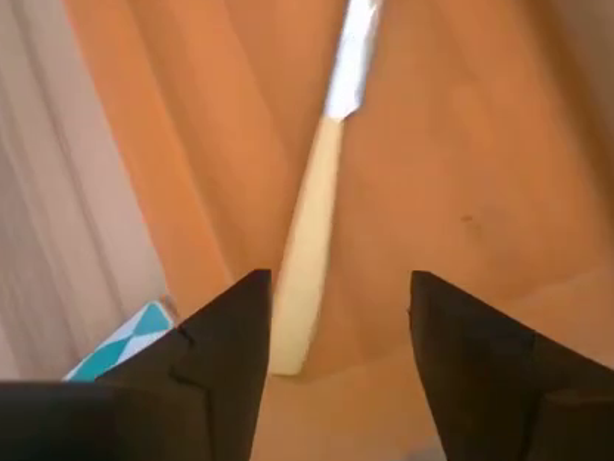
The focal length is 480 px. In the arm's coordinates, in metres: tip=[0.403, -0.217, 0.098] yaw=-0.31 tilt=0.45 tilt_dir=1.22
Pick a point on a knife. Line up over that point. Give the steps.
Knife: at (319, 220)
Where the gripper would land: (324, 273)
Error right in the image ~ -0.002 m
Error up in the image ~ 0.022 m
Image right, in the arm's axes = (cos(yaw), sin(yaw)) = (cos(-0.31), sin(-0.31)) = (0.952, -0.305)
Image up, in the arm's axes = (-sin(yaw), cos(yaw)) = (0.305, 0.952)
Move = error right * image right + error up * image up = -0.002 * (0.952, -0.305) + 0.022 * (0.305, 0.952) = (0.005, 0.022) m
New position = tip + move = (0.403, -0.217) + (0.005, 0.022) = (0.408, -0.195) m
Length of the move = sqrt(0.005**2 + 0.022**2) = 0.023 m
Lined up already (within 0.02 m)? 0.023 >= 0.02, so no
